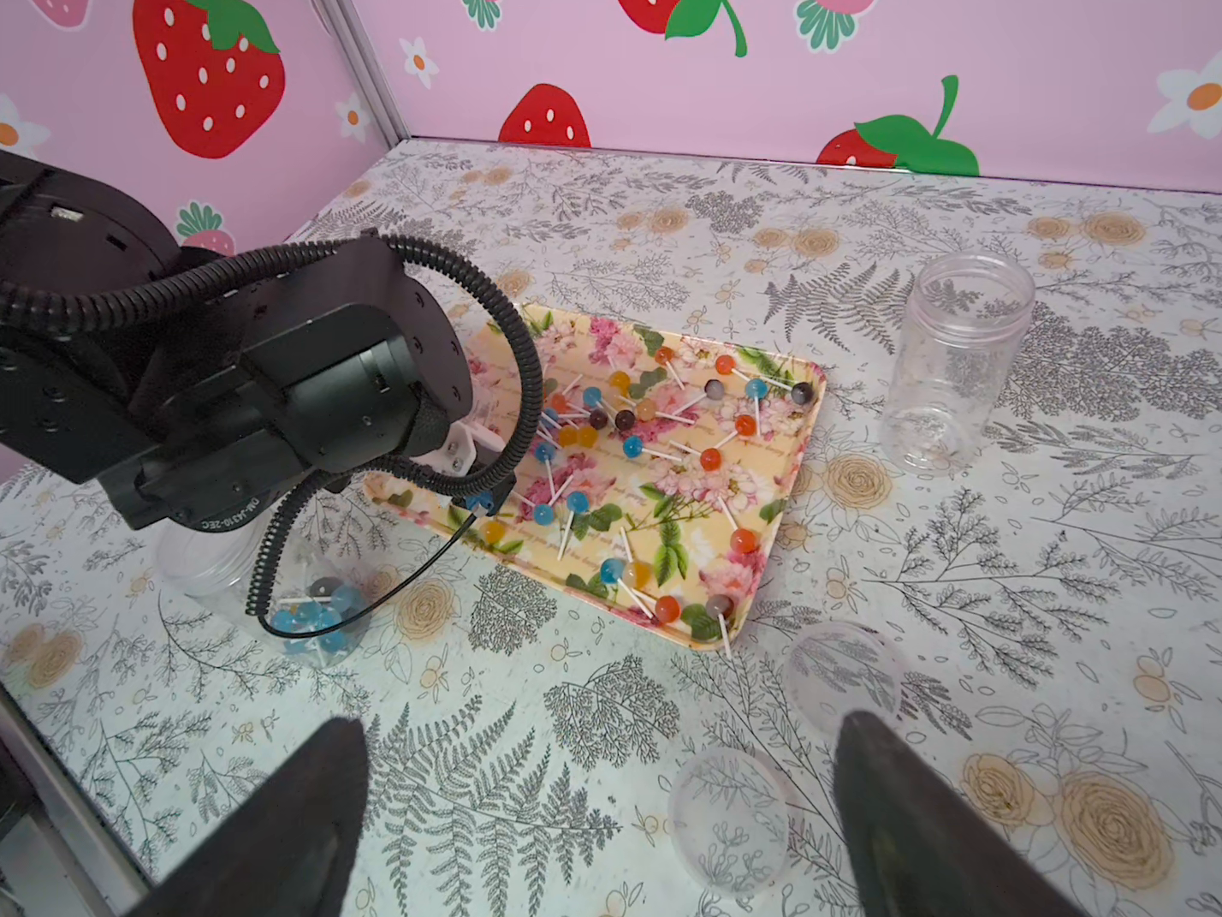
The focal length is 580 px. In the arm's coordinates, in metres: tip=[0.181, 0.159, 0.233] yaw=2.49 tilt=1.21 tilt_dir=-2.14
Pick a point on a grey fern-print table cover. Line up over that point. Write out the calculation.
Grey fern-print table cover: at (1145, 600)
Where the gripper would land: (701, 903)
Error right in the picture ≈ 0.238 m
Error up in the picture ≈ 0.111 m
Picture right, in the arm's axes = (cos(yaw), sin(yaw)) = (cos(2.49), sin(2.49)) = (-0.795, 0.606)
Picture up, in the arm's axes = (-sin(yaw), cos(yaw)) = (-0.606, -0.795)
Move = error right × picture right + error up × picture up = 0.238 × (-0.795, 0.606) + 0.111 × (-0.606, -0.795) = (-0.256, 0.056) m
Target = tip + move = (0.181, 0.159) + (-0.256, 0.056) = (-0.075, 0.215) m
Length of the move = √((-0.256)² + 0.056²) = 0.262 m
Already lined up (within 0.02 m)? 0.262 ≥ 0.02, so no
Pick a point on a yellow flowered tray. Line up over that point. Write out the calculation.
Yellow flowered tray: at (660, 504)
Where the gripper would land: (701, 903)
Error right in the picture ≈ -0.004 m
Error up in the picture ≈ 0.195 m
Picture right, in the arm's axes = (cos(yaw), sin(yaw)) = (cos(2.49), sin(2.49)) = (-0.795, 0.606)
Picture up, in the arm's axes = (-sin(yaw), cos(yaw)) = (-0.606, -0.795)
Move = error right × picture right + error up × picture up = -0.004 × (-0.795, 0.606) + 0.195 × (-0.606, -0.795) = (-0.115, -0.157) m
Target = tip + move = (0.181, 0.159) + (-0.115, -0.157) = (0.066, 0.002) m
Length of the move = √((-0.115)² + (-0.157)²) = 0.195 m
Already lined up (within 0.02 m)? 0.195 ≥ 0.02, so no
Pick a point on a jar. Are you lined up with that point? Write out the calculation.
Jar: at (968, 315)
Where the gripper would land: (701, 903)
Error right in the picture ≈ 0.169 m
Error up in the picture ≈ 0.213 m
Picture right, in the arm's axes = (cos(yaw), sin(yaw)) = (cos(2.49), sin(2.49)) = (-0.795, 0.606)
Picture up, in the arm's axes = (-sin(yaw), cos(yaw)) = (-0.606, -0.795)
Move = error right × picture right + error up × picture up = 0.169 × (-0.795, 0.606) + 0.213 × (-0.606, -0.795) = (-0.263, -0.067) m
Target = tip + move = (0.181, 0.159) + (-0.263, -0.067) = (-0.082, 0.092) m
Length of the move = √((-0.263)² + (-0.067)²) = 0.271 m
Lined up (within 0.02 m)? 0.271 ≥ 0.02, so no
